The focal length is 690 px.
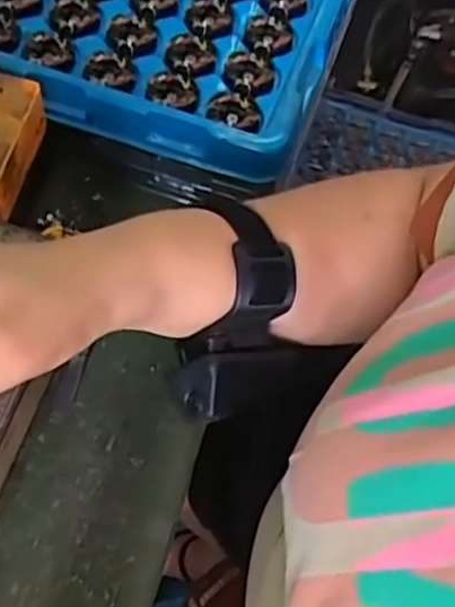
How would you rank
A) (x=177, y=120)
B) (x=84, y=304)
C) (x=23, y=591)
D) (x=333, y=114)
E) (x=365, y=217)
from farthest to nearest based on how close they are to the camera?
1. (x=333, y=114)
2. (x=177, y=120)
3. (x=365, y=217)
4. (x=23, y=591)
5. (x=84, y=304)

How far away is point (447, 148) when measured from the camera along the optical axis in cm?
87.1

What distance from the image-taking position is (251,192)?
1.368 feet

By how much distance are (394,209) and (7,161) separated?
20.2 centimetres

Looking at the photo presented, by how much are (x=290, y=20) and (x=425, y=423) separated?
12.25 inches

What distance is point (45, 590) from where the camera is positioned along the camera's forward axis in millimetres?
321

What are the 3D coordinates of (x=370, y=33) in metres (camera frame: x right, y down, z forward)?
(0.206, -0.391, 1.032)

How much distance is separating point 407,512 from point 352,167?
26.08 inches

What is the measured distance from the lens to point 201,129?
39.4 centimetres

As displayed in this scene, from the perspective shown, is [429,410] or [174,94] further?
[174,94]

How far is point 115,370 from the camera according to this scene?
37.7 centimetres

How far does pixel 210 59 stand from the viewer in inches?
17.20

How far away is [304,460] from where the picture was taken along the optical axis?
0.988 feet

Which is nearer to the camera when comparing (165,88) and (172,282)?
(172,282)

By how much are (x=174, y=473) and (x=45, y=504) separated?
6.7cm

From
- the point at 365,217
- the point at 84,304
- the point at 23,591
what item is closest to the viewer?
the point at 84,304

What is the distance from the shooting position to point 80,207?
1.429 feet

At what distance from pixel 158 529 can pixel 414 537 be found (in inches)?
5.63

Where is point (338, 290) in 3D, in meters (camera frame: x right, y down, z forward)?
(0.055, -0.006, 0.351)

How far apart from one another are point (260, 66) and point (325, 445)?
25.7 cm

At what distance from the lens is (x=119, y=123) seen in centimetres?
40.4

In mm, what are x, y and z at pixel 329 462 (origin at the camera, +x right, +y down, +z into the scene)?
(41, 65, 282)

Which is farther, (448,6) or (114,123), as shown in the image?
(448,6)
